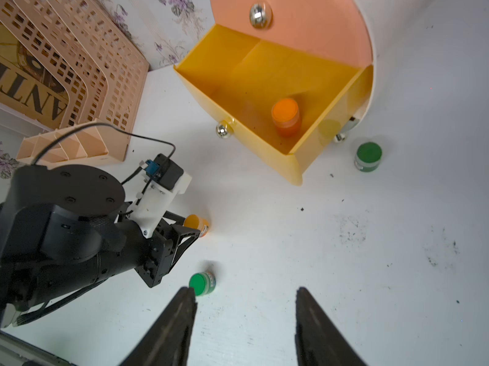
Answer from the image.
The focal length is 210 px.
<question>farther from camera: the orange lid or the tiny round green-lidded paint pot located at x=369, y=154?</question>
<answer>the tiny round green-lidded paint pot</answer>
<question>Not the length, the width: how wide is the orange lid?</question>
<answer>3 cm</answer>
